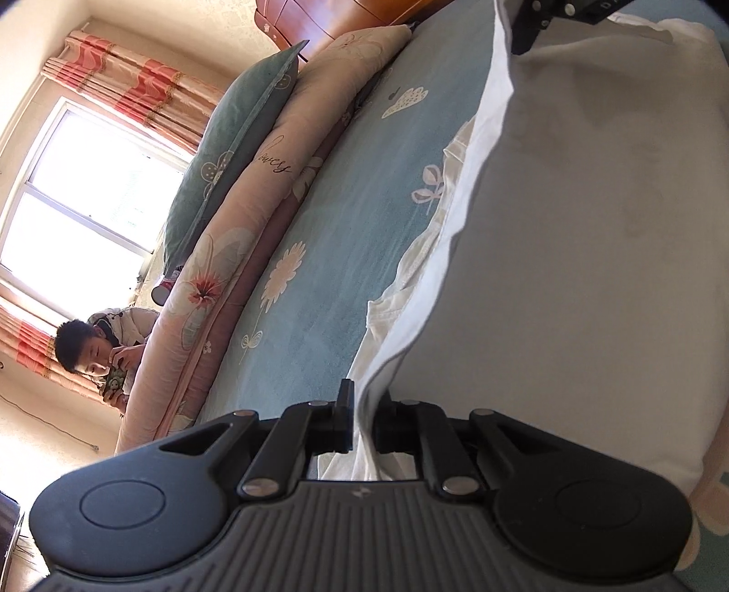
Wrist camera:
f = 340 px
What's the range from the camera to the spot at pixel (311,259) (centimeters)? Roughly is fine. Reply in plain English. Roughly 53 centimeters from the viewpoint.
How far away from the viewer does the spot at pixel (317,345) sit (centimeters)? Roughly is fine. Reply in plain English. Its depth is about 38 centimeters.
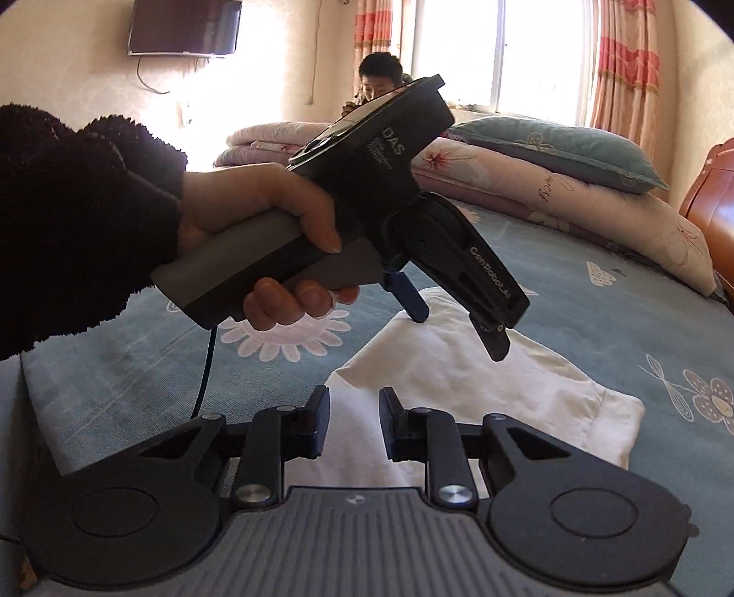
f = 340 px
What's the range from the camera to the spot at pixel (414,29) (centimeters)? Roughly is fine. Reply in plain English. Roughly 200 centimeters from the viewpoint.
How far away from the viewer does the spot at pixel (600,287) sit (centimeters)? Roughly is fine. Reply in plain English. Its depth is about 45 centimeters.
